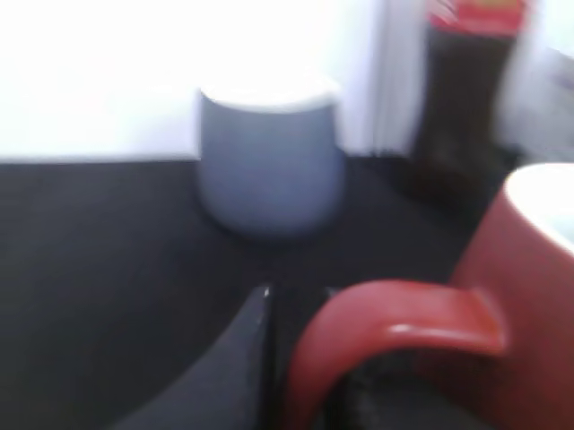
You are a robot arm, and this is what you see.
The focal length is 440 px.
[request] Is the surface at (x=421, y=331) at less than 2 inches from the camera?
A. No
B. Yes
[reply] A. No
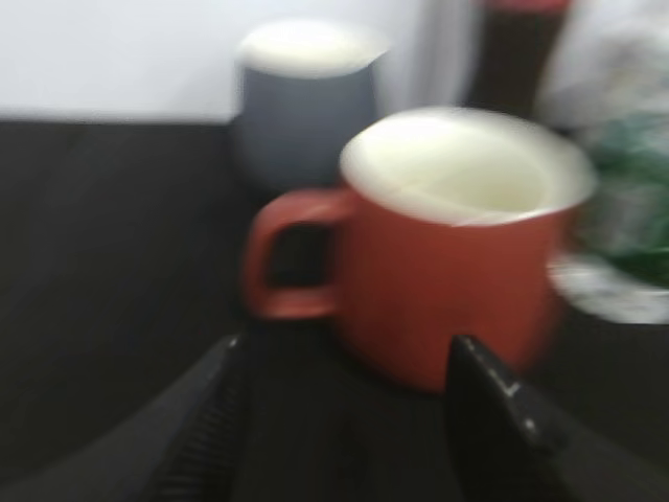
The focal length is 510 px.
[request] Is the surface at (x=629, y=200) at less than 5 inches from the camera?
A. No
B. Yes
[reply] A. No
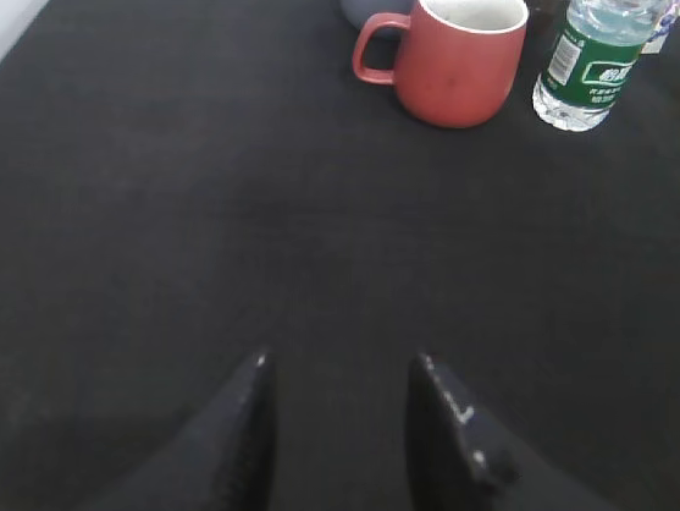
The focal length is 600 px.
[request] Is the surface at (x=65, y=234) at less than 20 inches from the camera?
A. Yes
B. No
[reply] A. Yes
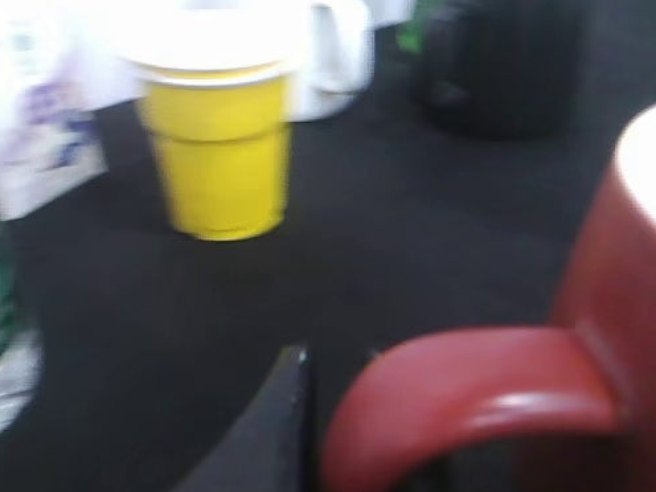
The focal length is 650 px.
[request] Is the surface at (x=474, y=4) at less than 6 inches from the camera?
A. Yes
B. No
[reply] B. No
